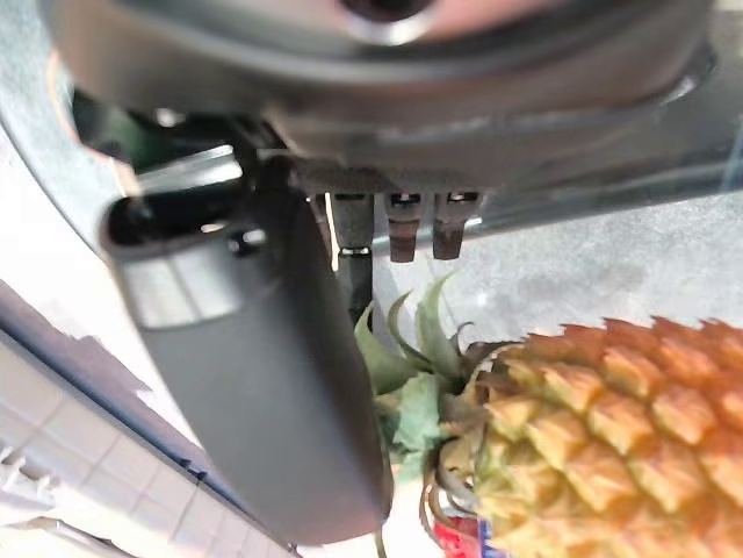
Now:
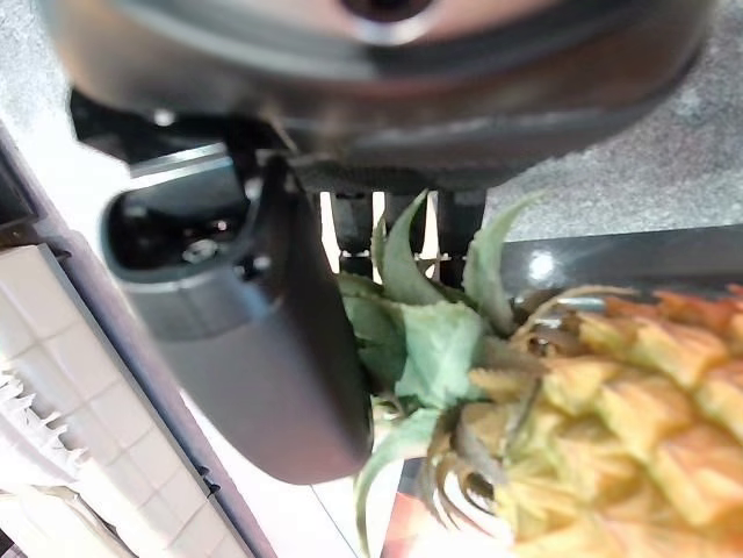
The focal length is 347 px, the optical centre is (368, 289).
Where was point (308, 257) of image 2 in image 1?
on the gripper
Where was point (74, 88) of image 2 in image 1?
on the gripper
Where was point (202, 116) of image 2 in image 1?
on the gripper
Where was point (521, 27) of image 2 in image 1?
on the gripper
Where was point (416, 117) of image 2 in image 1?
on the gripper
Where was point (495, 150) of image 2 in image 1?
on the gripper
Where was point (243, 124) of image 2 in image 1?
on the gripper
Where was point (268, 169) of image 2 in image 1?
on the gripper
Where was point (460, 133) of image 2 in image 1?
on the gripper
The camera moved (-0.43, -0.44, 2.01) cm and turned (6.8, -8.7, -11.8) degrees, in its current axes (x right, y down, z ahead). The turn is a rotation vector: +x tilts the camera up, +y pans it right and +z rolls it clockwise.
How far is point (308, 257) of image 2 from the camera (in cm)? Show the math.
In image 1: it moves with the camera, so can't triangulate
Depth by eye: about 6.1 cm
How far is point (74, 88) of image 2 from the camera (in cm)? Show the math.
In image 1: it moves with the camera, so can't triangulate
Depth by eye: about 4.9 cm
